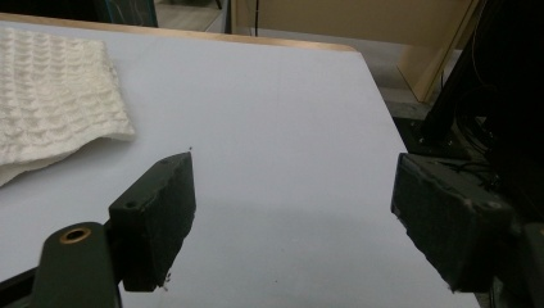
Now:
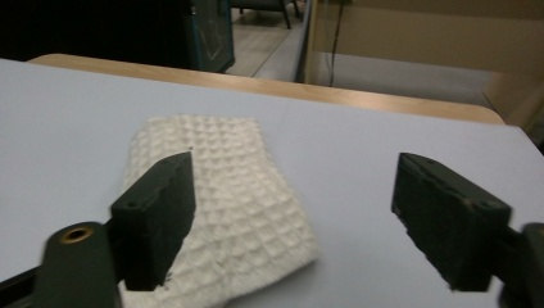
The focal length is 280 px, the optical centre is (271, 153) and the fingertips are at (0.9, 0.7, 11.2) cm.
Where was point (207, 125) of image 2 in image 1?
[40, 40]
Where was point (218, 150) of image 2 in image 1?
[47, 60]
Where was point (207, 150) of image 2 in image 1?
[31, 58]
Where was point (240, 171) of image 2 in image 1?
[69, 77]
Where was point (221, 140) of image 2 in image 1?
[53, 53]
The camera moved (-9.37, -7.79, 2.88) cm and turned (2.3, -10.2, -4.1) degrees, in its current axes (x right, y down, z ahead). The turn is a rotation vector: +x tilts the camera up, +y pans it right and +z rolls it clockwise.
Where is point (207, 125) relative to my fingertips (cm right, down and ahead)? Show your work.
Same point in image 1: (40, 40)
Lens distortion: small
Without the rotation = (40, 40) rotated by (-2.3, 10.2, 4.1) degrees = (123, 52)
Parallax in x = 123 − 207 = -84 px
Pixels from centre = 123 − 271 = -148 px
Depth = (focal length × move right − pixels from centre × move ahead) ÷ parallax = (280 × (-9.37) − (-148) × 2.88) ÷ (-84) = (-2623.6 − (-426.24)) ÷ (-84) = -2197.36 ÷ (-84) = 26.2 cm
Right of the camera = (x − centre x) × depth ÷ focal length = (207 − 271) × 26.2 ÷ 280 = -6.0 cm
Down from the camera = (y − centre y) × depth ÷ focal length = (125 − 153) × 26.2 ÷ 280 = -2.6 cm
From the fingertips = (right, down, depth) − fingertips = (-6.0, -2.6, 26.2) − (0.9, 0.7, 11.2) = (-6.9, -3.3, 15.0) cm
Between the fingers? no
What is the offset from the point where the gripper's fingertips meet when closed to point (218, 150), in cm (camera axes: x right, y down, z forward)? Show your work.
Same point in image 1: (47, 60)
Lens distortion: small
Without the rotation = (47, 60) rotated by (-2.3, 10.2, 4.1) degrees = (127, 70)
Parallax in x = 127 − 218 = -91 px
Pixels from centre = 127 − 271 = -144 px
Depth = (focal length × move right − pixels from centre × move ahead) ÷ parallax = (280 × (-9.37) − (-144) × 2.88) ÷ (-91) = (-2623.6 − (-414.72)) ÷ (-91) = -2208.88 ÷ (-91) = 24.3 cm
Right of the camera = (x − centre x) × depth ÷ focal length = (218 − 271) × 24.3 ÷ 280 = -4.6 cm
Down from the camera = (y − centre y) × depth ÷ focal length = (150 − 153) × 24.3 ÷ 280 = -0.3 cm
From the fingertips = (right, down, depth) − fingertips = (-4.6, -0.3, 24.3) − (0.9, 0.7, 11.2) = (-5.5, -1.0, 13.1) cm
Between the fingers? no
